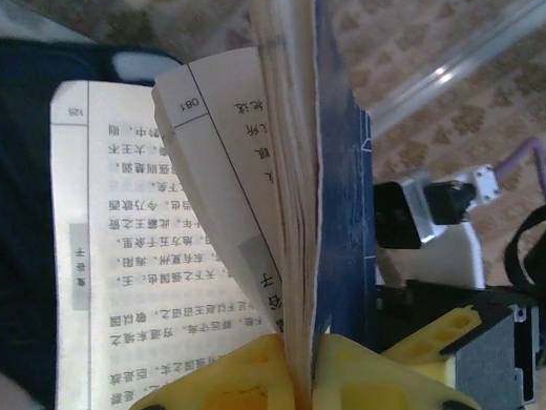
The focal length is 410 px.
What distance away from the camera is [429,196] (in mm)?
215

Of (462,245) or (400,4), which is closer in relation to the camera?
(462,245)

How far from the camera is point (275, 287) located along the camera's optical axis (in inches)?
4.10

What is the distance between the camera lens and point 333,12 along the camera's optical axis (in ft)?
2.158

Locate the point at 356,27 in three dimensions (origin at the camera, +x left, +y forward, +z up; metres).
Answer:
(-0.145, 0.702, 0.307)

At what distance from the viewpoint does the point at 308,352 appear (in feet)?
0.250

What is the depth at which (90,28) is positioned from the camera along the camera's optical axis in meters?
0.558

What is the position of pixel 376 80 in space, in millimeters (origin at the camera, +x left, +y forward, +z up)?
(-217, 846, 261)

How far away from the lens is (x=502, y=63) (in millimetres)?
799

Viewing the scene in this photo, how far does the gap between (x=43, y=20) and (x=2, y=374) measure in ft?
1.349

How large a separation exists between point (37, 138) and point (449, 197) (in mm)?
313

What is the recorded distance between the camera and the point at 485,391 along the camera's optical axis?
5.67 inches

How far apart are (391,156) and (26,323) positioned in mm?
805

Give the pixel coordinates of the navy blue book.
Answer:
[340, 208]

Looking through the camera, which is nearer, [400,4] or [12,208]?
[12,208]

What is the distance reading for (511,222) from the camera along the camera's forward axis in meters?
0.748

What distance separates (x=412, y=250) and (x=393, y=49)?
655 millimetres

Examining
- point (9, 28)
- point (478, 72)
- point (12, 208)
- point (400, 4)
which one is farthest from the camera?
point (478, 72)
